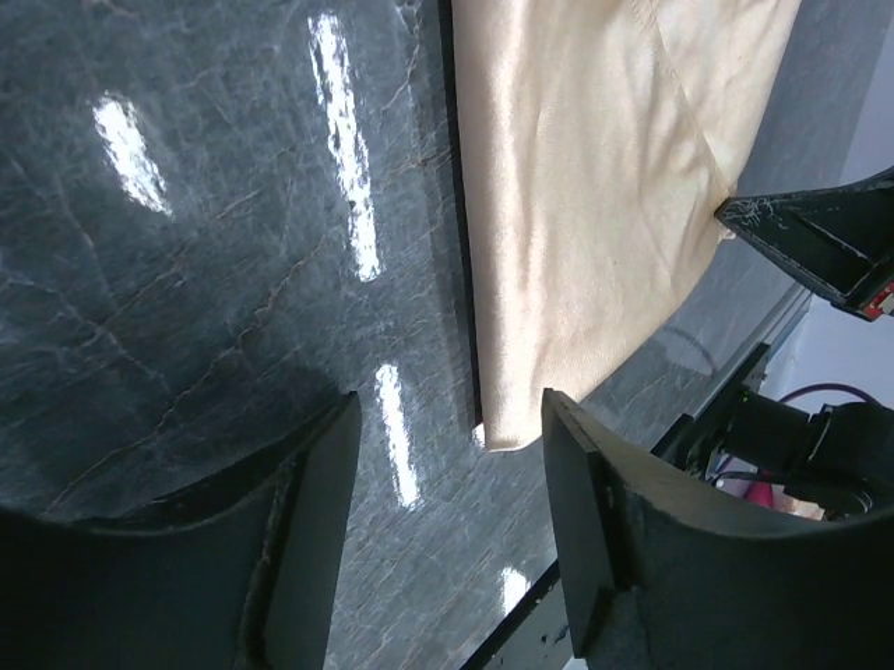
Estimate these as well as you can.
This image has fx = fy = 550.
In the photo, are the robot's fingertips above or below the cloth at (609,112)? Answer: below
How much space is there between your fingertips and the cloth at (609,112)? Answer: 12.4 cm
